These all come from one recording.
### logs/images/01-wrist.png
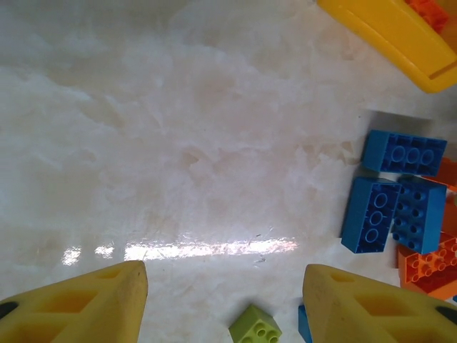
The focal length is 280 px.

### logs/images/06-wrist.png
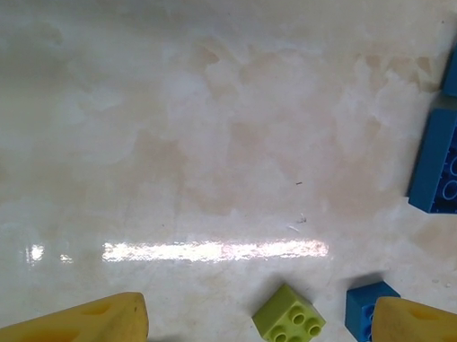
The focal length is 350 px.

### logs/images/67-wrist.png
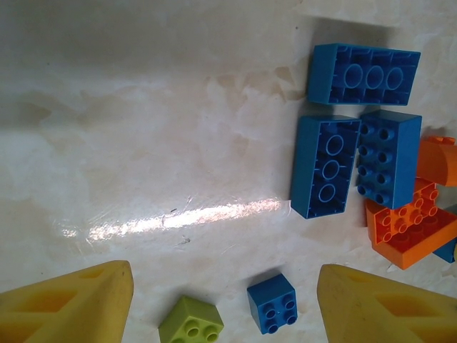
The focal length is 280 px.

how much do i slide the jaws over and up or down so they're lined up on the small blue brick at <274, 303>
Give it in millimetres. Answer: Right by 35 mm, then down by 103 mm
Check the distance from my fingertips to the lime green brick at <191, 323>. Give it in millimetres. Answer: ~111 mm
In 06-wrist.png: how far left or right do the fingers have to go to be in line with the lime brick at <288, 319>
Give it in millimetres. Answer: Right by 17 mm
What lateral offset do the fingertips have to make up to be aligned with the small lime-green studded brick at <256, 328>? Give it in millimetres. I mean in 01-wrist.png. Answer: Right by 26 mm
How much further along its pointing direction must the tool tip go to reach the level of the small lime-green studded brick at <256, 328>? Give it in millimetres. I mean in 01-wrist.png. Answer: ~84 mm
